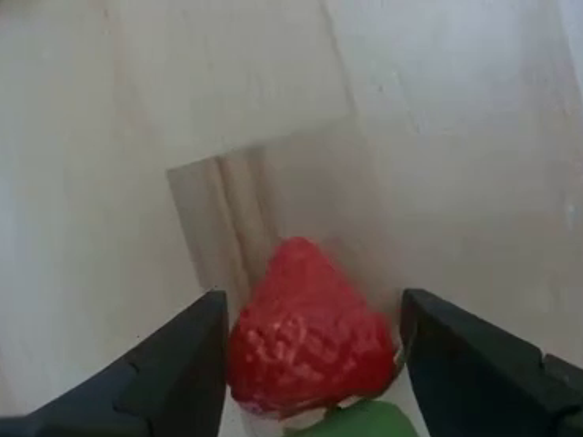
**sideways offset the red strawberry @ x=313, y=349 vs gripper**
Roughly 0.2 centimetres left.

